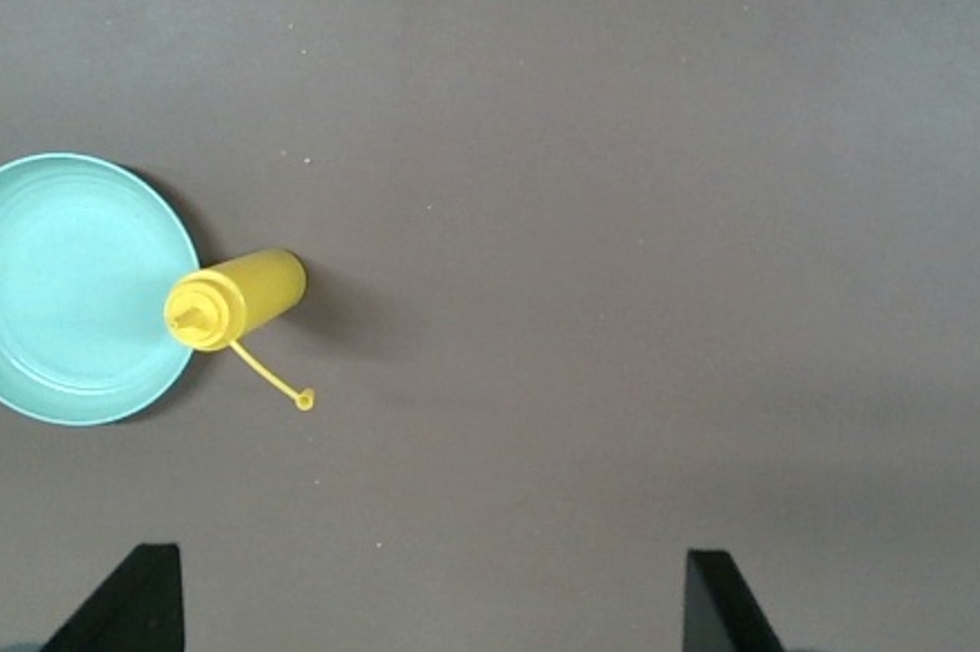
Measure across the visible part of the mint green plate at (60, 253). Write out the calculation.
True size: about 19.5 cm
Opposite edges: (54, 421), (73, 156)
Size in the image = sqrt((73 - 54)^2 + (421 - 156)^2) = 266 px
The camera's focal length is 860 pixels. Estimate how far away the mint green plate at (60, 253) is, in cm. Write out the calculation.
Distance = focal length * true size / size in the image = 860 * 19.5 / 266 = 63.0 cm
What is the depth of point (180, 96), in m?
0.619
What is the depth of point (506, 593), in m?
0.653
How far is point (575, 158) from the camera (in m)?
0.611
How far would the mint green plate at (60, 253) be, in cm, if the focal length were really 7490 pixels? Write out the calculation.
Distance = focal length * true size / size in the image = 7490 * 19.5 / 266 = 549.1 cm
